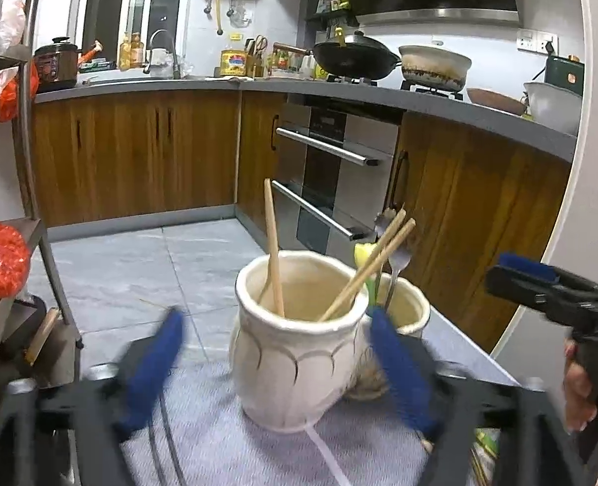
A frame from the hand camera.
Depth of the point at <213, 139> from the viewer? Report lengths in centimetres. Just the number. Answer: 147.8
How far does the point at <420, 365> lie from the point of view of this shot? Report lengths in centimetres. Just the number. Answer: 8.4
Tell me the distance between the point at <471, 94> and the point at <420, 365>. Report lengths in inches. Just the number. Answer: 30.2
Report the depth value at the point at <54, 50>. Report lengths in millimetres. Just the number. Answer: 890
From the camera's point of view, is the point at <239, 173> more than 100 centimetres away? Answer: yes
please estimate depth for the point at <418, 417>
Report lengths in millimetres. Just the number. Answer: 71
